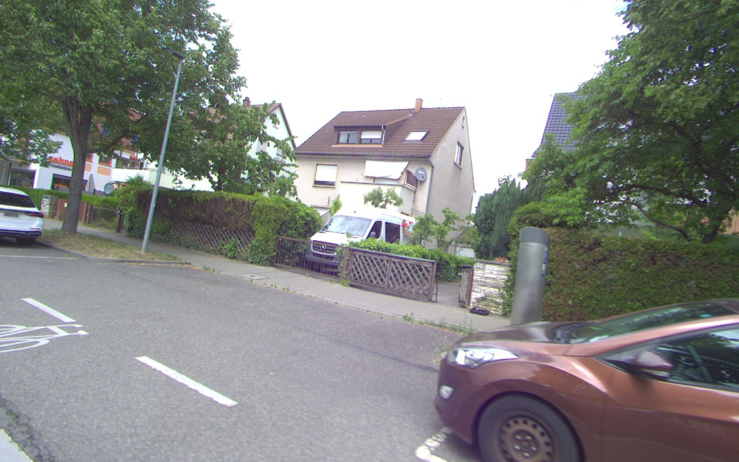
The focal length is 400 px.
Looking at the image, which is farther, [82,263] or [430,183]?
[430,183]

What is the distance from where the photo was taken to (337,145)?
93.4 ft

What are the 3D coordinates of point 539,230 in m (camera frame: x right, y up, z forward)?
(3.69, 0.00, 8.72)

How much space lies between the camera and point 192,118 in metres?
15.2

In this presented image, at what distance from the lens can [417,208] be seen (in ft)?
80.6

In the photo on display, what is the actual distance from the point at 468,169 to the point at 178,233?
72.5ft

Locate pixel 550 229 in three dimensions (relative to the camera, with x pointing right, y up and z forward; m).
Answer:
(3.91, 0.03, 8.63)

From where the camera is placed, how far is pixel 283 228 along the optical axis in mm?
13553

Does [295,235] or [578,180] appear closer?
[578,180]

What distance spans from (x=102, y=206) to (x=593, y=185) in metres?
25.7

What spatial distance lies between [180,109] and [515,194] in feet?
35.6

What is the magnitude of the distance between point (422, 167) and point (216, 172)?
38.7 feet

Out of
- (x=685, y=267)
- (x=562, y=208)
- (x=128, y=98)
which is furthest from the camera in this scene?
(x=128, y=98)

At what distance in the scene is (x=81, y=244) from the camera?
1211 centimetres

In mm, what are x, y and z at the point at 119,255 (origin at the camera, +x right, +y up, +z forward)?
(-6807, -645, 11018)

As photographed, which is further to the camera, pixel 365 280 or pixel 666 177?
pixel 365 280

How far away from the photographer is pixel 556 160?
31.3 ft

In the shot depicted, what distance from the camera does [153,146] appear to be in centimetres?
1351

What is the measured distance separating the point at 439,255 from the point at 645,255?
33.8 feet

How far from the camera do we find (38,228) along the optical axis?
1080 cm

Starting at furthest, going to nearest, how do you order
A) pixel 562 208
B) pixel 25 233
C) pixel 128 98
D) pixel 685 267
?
pixel 128 98 > pixel 25 233 > pixel 562 208 > pixel 685 267

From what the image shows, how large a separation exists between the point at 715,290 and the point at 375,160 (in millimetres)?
20734

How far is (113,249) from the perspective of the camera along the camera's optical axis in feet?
39.8
